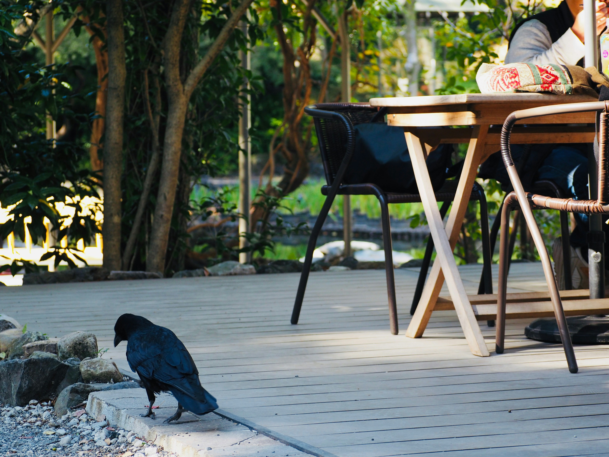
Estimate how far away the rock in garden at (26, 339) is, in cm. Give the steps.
Edges: (6, 359), (44, 334)
Physical size ≈ 14.2 cm
Apparent size = sqrt((44 - 6)^2 + (359 - 334)^2) = 45 px
Focal length ≈ 1350 px
Distance from the camera = focal length * physical size / apparent size = 1350 * 14.2 / 45 = 426.0 cm
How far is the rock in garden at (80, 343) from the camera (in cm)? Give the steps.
Edges: (57, 345), (97, 345)
Physical size ≈ 12.1 cm
Apparent size = 97 - 57 = 40 px
Distance from the camera = focal length * physical size / apparent size = 1350 * 12.1 / 40 = 408.4 cm
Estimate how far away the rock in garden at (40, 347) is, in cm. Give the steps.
Edges: (23, 349), (57, 345)
Physical size ≈ 10.3 cm
Apparent size = sqrt((57 - 23)^2 + (349 - 345)^2) = 34 px
Distance from the camera = focal length * physical size / apparent size = 1350 * 10.3 / 34 = 409.0 cm
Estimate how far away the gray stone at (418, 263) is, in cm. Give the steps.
Edges: (400, 264), (432, 263)
Physical size ≈ 20.4 cm
Apparent size = sqrt((432 - 400)^2 + (264 - 263)^2) = 32 px
Distance from the camera = focal length * physical size / apparent size = 1350 * 20.4 / 32 = 860.6 cm
